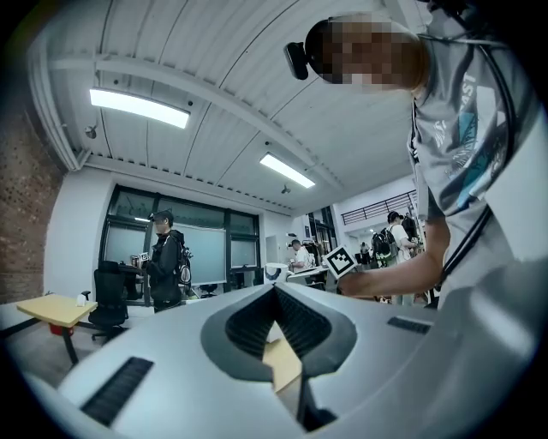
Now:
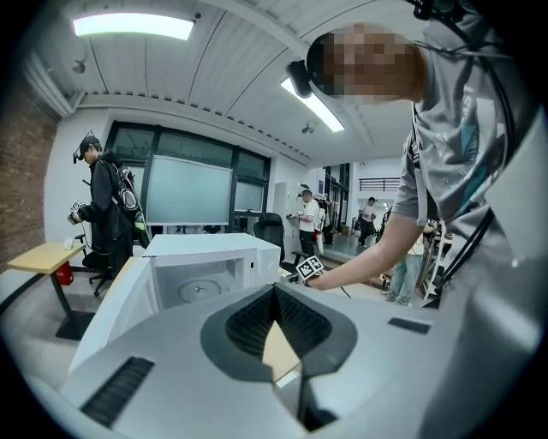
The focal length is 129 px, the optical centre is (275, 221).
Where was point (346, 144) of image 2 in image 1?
[320, 193]
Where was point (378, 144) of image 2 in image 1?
[346, 185]
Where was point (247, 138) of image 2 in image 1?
[235, 201]
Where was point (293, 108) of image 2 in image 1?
[271, 175]
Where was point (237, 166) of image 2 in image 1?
[230, 226]
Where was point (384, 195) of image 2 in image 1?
[368, 222]
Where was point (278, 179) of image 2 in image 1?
[268, 233]
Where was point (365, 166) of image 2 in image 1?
[344, 203]
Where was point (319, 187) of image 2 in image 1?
[306, 232]
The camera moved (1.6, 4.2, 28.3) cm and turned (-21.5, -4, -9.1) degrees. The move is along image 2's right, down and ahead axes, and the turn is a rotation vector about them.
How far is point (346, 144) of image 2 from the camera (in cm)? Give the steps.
In image 1: (320, 193)
Lens distortion: too large to triangulate
Estimated depth ≈ 255.5 cm
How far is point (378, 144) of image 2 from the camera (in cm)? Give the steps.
In image 1: (346, 185)
Lens distortion: too large to triangulate
Estimated depth ≈ 216.2 cm
